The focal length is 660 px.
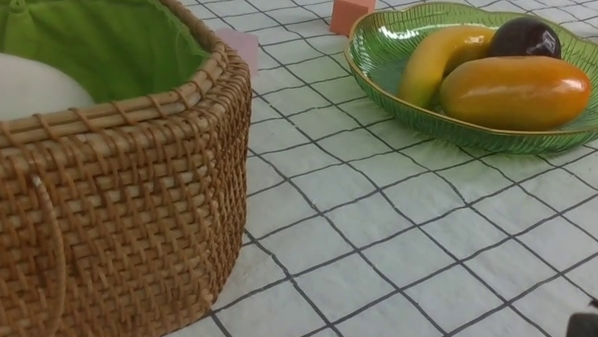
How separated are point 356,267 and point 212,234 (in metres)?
0.105

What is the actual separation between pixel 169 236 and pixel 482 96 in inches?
11.24

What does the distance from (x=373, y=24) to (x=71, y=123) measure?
1.348 ft

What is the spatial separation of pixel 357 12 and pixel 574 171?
11.12 inches

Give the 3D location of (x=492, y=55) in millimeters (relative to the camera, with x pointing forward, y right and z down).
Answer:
(570, 168, -98)

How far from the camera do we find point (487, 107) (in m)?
0.495

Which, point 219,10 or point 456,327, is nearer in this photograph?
point 456,327

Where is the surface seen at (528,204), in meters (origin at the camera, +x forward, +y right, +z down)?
(0.463, 0.163, 0.026)

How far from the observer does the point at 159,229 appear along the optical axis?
30.4 centimetres

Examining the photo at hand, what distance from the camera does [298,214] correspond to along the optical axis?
432 millimetres

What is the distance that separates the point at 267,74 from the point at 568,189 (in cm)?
27.8

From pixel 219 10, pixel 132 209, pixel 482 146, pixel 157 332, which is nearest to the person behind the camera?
pixel 132 209

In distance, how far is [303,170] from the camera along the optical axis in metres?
0.473

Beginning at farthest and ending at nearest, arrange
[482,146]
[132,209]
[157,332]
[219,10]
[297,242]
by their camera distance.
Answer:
[219,10], [482,146], [297,242], [157,332], [132,209]

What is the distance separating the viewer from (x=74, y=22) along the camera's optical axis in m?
0.382

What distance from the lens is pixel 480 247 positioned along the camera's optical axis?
41.8 cm

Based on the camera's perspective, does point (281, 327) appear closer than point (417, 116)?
Yes

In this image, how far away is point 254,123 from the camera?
0.528 m

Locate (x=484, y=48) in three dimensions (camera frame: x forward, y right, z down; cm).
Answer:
(58.3, 16.5, -10.7)

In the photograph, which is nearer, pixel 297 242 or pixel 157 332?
pixel 157 332

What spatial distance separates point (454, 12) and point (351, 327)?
0.415 m

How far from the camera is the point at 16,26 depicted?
1.223 ft

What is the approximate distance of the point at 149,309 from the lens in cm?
32.8
